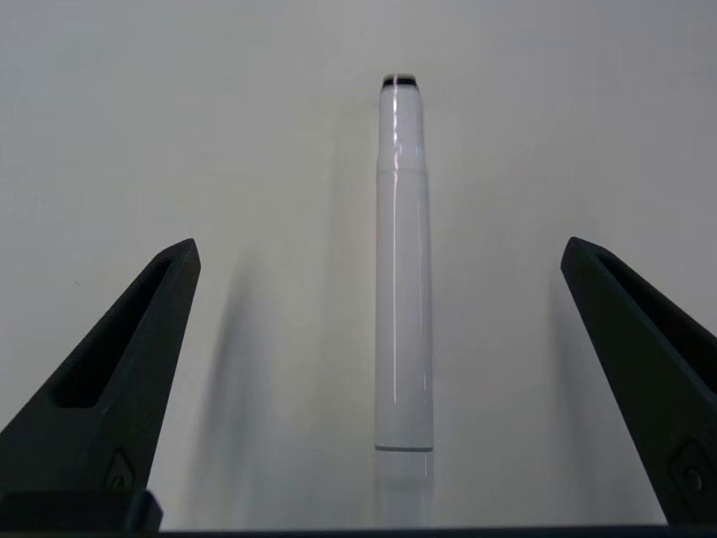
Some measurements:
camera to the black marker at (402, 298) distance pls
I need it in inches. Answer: 5.4 inches
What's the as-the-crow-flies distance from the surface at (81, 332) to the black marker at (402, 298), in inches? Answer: 3.9 inches
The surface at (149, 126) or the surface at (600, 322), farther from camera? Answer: The surface at (149, 126)
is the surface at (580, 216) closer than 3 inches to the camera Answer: No
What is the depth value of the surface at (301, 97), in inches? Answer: 6.6 inches
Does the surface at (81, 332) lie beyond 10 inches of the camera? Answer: No
